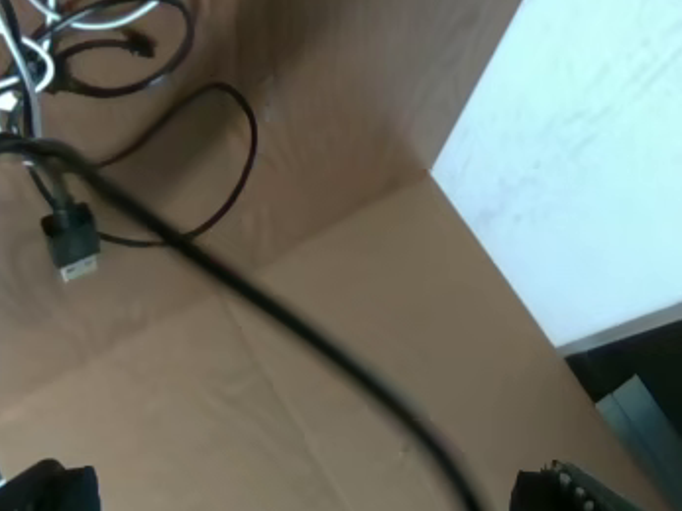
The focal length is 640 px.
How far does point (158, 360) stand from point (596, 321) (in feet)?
2.11

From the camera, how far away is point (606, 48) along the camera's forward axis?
619 mm

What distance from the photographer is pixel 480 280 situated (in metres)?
1.04

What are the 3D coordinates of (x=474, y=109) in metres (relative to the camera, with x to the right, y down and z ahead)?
(0.177, -0.195, 0.868)

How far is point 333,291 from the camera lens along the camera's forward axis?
102.3 centimetres

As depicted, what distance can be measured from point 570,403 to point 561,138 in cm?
45.3

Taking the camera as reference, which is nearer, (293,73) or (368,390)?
(293,73)

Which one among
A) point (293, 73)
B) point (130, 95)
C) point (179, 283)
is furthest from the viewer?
point (179, 283)

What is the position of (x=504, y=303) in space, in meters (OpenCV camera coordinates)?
(0.259, 0.077, 1.036)

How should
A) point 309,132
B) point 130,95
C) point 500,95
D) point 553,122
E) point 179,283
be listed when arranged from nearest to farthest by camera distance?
point 130,95, point 309,132, point 553,122, point 500,95, point 179,283

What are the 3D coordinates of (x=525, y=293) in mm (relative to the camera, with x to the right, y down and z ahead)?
(289, 61, 1019)

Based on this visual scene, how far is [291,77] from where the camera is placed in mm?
548

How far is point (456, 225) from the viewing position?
41.87 inches

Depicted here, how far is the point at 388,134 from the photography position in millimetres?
810

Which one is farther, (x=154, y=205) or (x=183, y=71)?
(x=154, y=205)

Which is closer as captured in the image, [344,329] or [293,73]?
[293,73]

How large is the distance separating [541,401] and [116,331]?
2.133ft

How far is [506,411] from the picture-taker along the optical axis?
0.99 meters

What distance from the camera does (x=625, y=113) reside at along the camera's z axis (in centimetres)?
64.4

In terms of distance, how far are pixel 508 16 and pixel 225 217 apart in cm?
38.1

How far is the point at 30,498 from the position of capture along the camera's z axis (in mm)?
79

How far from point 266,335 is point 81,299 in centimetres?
33.5

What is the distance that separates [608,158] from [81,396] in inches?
31.17
